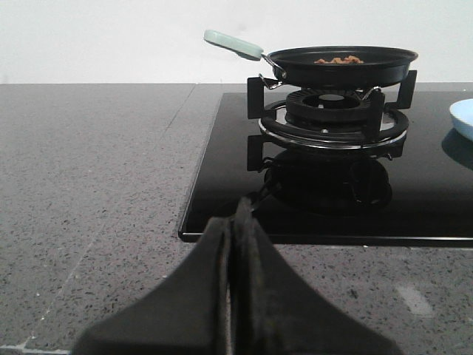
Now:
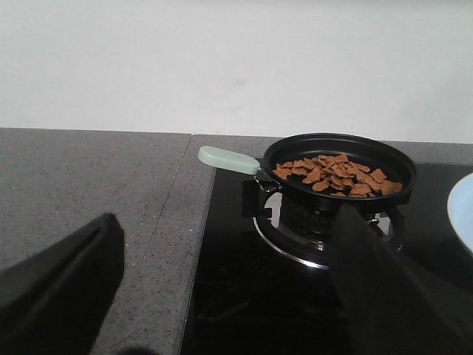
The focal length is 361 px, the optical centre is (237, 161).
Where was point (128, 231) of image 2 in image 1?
[138, 136]
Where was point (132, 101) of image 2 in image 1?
[138, 51]
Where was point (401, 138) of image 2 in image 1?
hidden
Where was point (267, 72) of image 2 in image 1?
[268, 15]
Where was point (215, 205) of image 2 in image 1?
[221, 119]
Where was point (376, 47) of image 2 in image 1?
out of view
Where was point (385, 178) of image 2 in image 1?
hidden
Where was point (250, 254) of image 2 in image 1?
[257, 144]
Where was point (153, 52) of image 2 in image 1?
out of view
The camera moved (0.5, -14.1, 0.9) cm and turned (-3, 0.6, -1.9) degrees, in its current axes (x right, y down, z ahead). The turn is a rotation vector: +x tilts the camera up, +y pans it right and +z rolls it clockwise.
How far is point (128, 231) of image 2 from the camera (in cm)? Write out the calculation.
Same point in image 1: (138, 136)
Lens distortion: small
With the camera's turn undone = (138, 136) rotated by (3, -0.6, 1.9) degrees = (135, 113)
Parallax in y = 113 - 231 = -118 px
Pixels from centre = 113 - 161 = -48 px
Depth = (focal length · move down - pixels from centre · move ahead) / parallax = (361 · (-14.1) - (-48) · 0.9) / (-118) = (-5090.1 - (-43.2)) / (-118) = -5046.9 / (-118) = 42.8 cm
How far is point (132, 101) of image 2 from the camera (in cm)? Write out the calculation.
Same point in image 1: (138, 51)
Lens distortion: small
With the camera's turn undone = (138, 51) rotated by (3, -0.6, 1.9) degrees = (136, 26)
Parallax in y = 26 - 101 = -75 px
Pixels from centre = 26 - 161 = -135 px
Depth = (focal length · move down - pixels from centre · move ahead) / parallax = (361 · (-14.1) - (-135) · 0.9) / (-75) = (-5090.1 - (-121.5)) / (-75) = -4968.6 / (-75) = 66.2 cm
